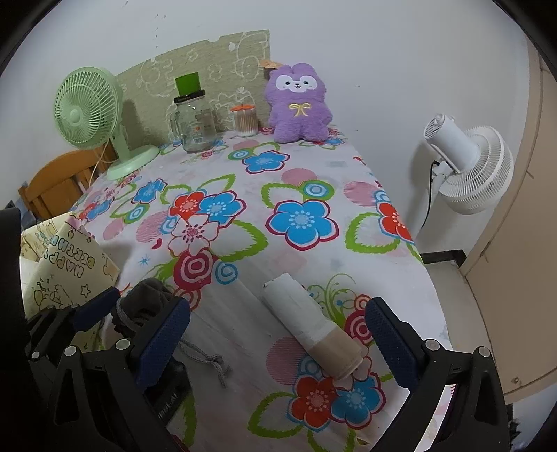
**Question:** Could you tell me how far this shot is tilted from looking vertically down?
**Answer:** 48 deg

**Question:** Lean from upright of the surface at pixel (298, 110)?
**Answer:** 34 deg

